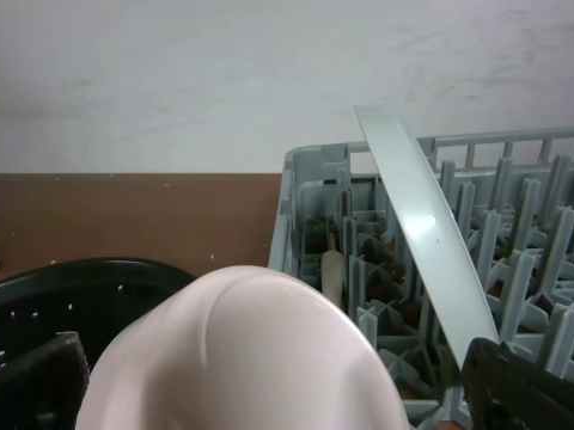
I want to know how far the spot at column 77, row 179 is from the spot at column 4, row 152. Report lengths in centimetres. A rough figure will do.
Approximately 20 cm.

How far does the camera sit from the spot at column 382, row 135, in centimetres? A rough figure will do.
The depth is 20 cm.

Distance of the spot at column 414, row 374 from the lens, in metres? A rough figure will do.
Its depth is about 0.27 m.

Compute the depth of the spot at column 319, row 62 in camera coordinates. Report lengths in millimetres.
It's 555 mm away.

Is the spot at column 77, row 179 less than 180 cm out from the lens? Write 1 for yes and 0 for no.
1

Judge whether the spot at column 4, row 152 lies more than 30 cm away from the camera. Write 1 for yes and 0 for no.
1

